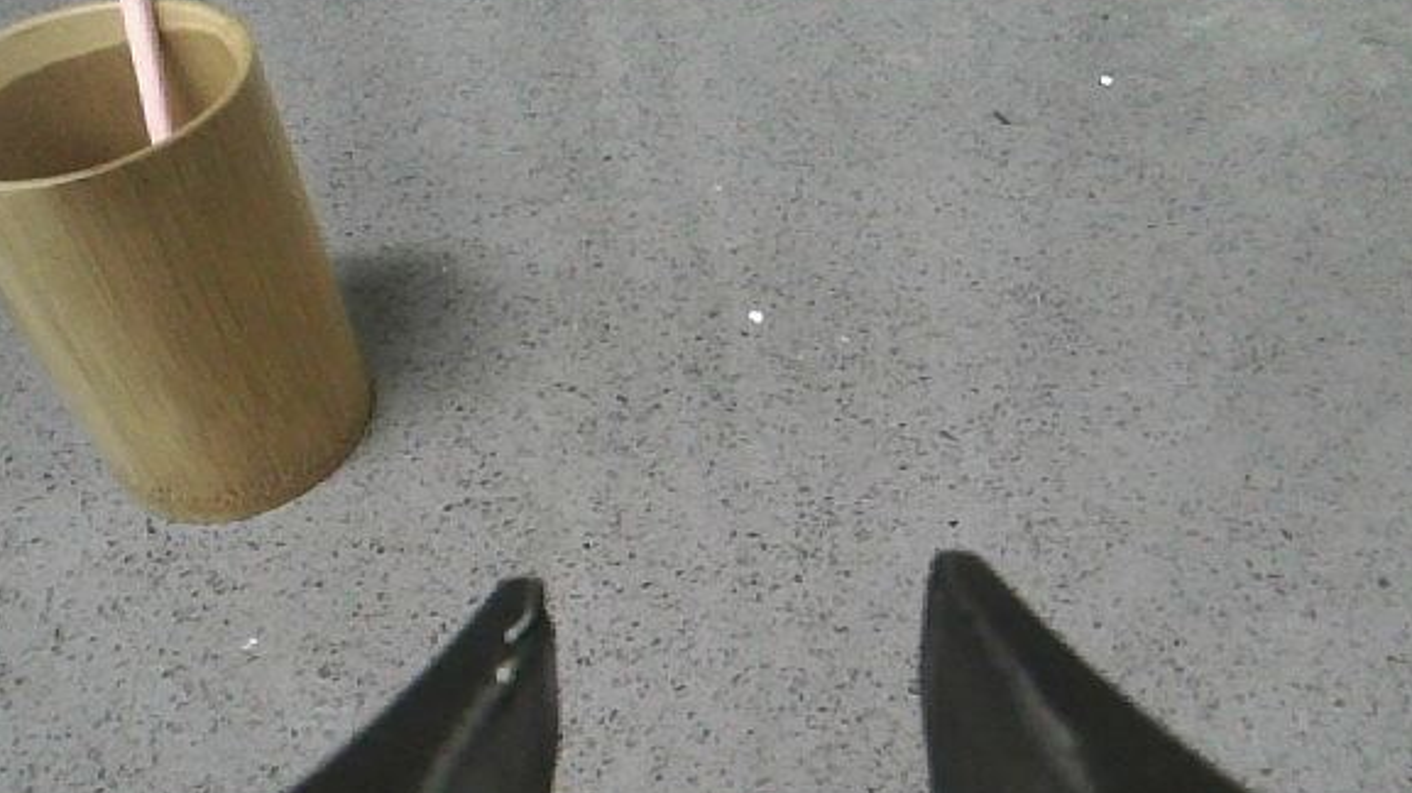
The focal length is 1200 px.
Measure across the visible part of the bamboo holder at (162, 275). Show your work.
True span: about 14.4 cm
Edge pixels: (59, 12), (238, 514)
Span in pixels = sqrt((238 - 59)^2 + (514 - 12)^2) = 533 px
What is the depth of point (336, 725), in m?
0.312
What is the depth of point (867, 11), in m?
0.553
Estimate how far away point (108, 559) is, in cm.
34.8
